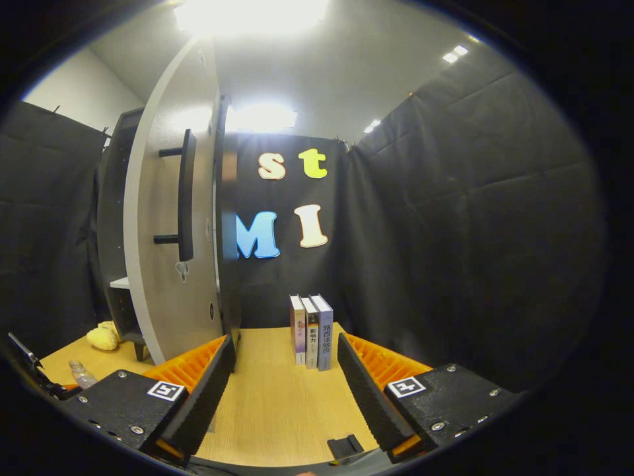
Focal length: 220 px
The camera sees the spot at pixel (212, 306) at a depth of 40.1 centimetres.
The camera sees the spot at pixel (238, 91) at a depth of 189.4 centimetres.
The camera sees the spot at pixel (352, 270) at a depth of 117.7 centimetres.
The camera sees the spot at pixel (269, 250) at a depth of 116.2 centimetres.
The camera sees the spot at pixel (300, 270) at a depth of 117.1 centimetres.
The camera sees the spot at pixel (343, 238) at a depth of 127.8 centimetres.
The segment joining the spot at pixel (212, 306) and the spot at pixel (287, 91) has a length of 277.9 centimetres.
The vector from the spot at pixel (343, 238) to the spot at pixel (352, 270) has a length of 22.7 centimetres.
